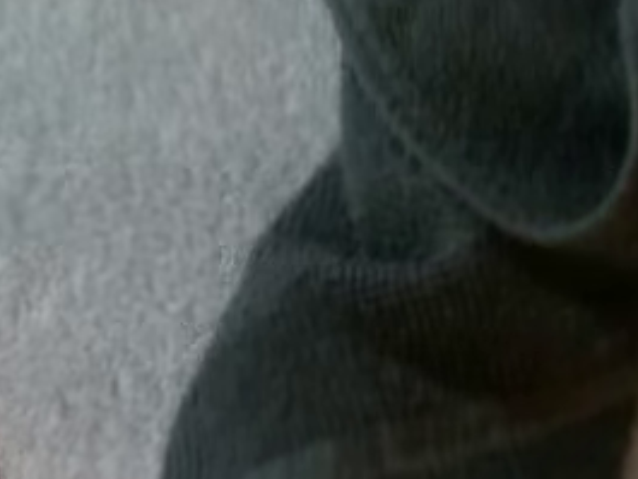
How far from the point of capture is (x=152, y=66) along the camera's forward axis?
33.9 cm

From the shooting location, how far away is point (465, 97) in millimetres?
273

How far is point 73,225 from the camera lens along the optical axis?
0.33 meters

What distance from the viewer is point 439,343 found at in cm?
26.3

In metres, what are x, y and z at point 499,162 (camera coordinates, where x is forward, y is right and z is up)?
(0.268, 0.033, 0.014)

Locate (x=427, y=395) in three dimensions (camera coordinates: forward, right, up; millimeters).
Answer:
(261, 19, -28)

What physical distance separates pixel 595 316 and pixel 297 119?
92mm

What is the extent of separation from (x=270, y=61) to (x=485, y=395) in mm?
106

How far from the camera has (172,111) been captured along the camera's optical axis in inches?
13.19

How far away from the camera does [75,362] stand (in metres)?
0.32

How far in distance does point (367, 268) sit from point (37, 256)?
96 millimetres

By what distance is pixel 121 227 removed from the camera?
33.0cm

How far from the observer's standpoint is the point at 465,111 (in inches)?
10.74

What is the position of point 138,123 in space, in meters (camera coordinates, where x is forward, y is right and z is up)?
(0.336, -0.041, 0.026)

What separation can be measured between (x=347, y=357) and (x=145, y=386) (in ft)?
0.23

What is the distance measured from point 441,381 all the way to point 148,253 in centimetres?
9.1

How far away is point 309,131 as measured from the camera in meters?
0.33
